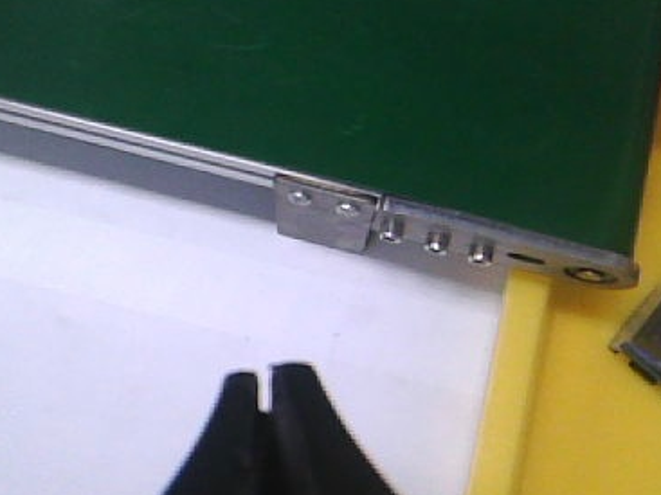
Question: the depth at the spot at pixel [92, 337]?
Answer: Looking through the camera, the spot at pixel [92, 337] is about 0.329 m away.

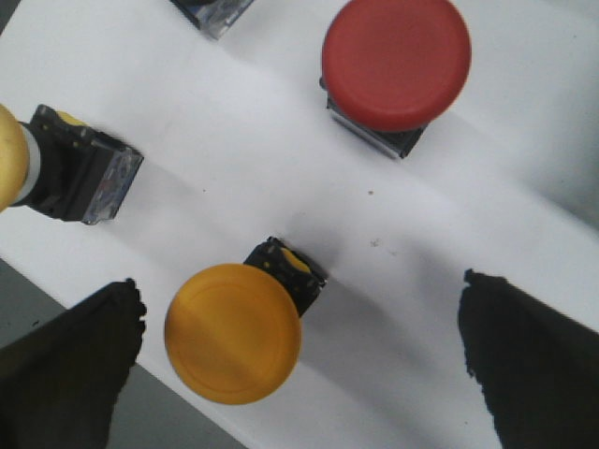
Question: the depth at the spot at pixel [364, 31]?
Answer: Looking through the camera, the spot at pixel [364, 31] is about 0.120 m away.

